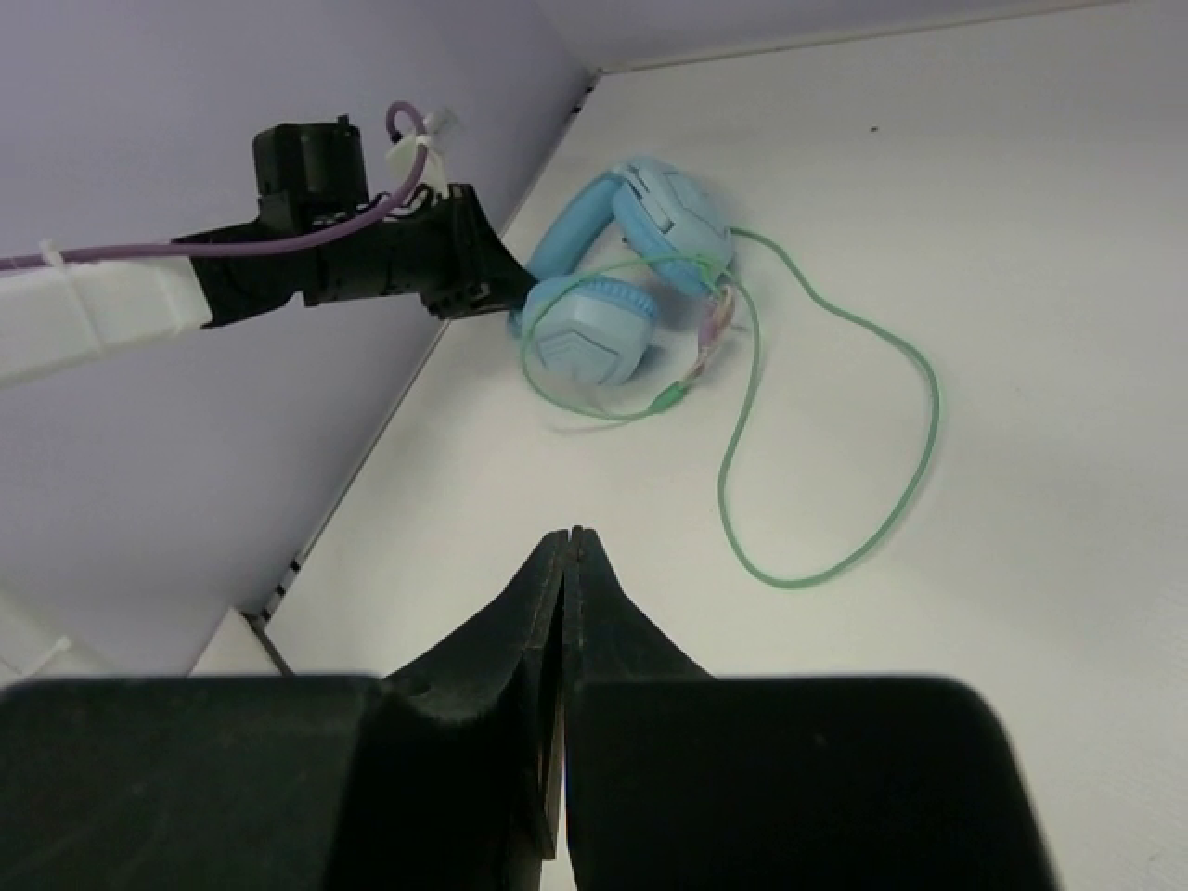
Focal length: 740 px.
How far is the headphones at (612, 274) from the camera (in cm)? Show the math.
True size: about 16.7 cm
Endpoints: (538, 359), (693, 183)
Size in pixels = sqrt((693 - 538)^2 + (359 - 183)^2) = 235 px
Distance = focal length * true size / size in pixels = 740 * 16.7 / 235 = 52.6 cm
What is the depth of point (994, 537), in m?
0.36
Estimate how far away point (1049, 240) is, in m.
0.41
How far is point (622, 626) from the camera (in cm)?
9.3
